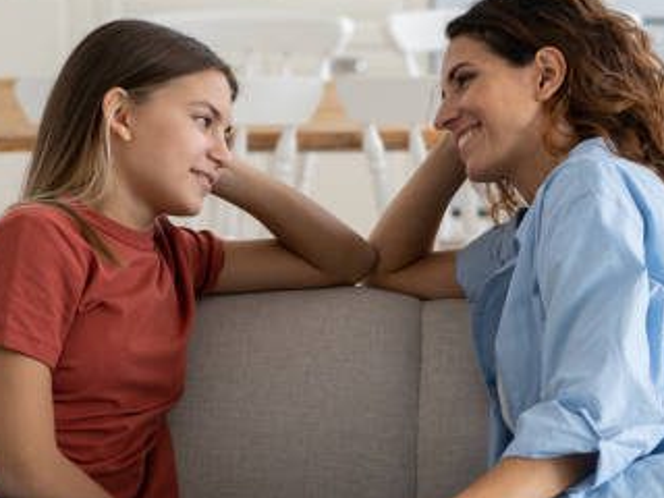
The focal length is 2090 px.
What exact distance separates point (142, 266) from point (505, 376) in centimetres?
45

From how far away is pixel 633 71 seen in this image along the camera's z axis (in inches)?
87.4

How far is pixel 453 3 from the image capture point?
4970 millimetres

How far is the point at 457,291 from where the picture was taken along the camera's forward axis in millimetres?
2459

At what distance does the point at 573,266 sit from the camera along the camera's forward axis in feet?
6.52

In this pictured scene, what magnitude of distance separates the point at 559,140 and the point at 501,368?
26 cm

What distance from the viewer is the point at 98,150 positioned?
234 centimetres

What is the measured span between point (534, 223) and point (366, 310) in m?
0.41

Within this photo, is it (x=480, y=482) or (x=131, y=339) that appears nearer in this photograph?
(x=480, y=482)

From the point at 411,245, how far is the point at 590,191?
1.59 feet

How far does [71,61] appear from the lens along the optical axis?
238 centimetres

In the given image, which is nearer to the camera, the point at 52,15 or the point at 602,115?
the point at 602,115

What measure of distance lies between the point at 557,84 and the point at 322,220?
1.30ft

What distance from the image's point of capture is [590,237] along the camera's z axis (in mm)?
1997

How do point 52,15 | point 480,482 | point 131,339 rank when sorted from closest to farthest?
point 480,482
point 131,339
point 52,15

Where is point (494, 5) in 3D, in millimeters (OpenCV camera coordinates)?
(175, -263, 2244)

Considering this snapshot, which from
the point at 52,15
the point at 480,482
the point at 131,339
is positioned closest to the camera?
the point at 480,482

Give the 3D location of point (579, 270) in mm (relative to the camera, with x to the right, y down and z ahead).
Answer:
(236, 21, 1983)

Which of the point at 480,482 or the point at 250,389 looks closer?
the point at 480,482

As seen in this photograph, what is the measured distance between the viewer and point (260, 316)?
97.0 inches

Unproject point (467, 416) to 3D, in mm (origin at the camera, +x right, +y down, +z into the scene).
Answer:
(155, 191, 2381)

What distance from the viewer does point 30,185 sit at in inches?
93.3

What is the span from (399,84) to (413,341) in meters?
1.01
